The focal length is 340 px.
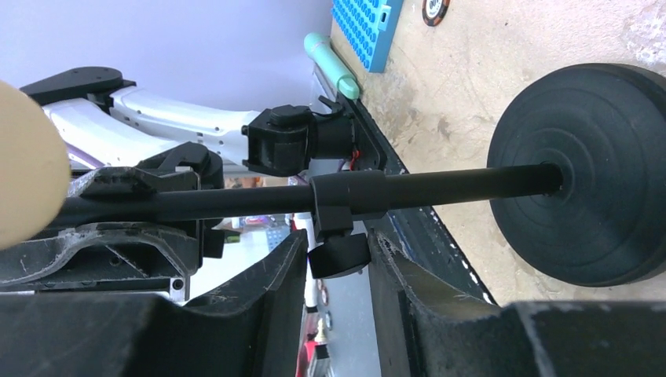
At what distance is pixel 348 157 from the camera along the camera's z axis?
487 millimetres

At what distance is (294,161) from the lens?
1.449 feet

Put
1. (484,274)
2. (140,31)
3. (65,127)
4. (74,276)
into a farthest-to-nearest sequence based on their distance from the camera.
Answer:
(140,31) > (65,127) > (484,274) > (74,276)

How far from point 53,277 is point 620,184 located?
0.280 metres

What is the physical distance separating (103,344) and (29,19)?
2.472 feet

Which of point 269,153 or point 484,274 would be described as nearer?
point 484,274

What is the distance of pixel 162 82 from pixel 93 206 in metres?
0.626

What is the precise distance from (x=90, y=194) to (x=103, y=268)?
0.073 meters

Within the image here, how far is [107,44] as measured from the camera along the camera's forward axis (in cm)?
59.0

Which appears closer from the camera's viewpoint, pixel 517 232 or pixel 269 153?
pixel 517 232

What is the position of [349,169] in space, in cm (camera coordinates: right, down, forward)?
(1.5, -3.5, 49.6)

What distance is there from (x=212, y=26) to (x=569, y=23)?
0.596 m

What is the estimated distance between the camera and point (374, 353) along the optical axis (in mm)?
470

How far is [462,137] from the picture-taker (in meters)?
0.278

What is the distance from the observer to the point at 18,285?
17.8 centimetres

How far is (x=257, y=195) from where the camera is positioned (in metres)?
0.138

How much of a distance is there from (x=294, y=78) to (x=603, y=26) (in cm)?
61.3

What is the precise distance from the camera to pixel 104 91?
435 mm

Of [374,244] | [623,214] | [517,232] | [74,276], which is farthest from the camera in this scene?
[517,232]

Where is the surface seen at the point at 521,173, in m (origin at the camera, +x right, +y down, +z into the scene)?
(0.088, -0.010, 0.165)

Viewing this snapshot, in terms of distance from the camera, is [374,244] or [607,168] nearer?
[374,244]

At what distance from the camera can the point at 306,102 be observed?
2.499 ft

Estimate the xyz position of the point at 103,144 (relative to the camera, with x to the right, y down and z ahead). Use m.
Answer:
(-0.247, -0.050, 0.352)
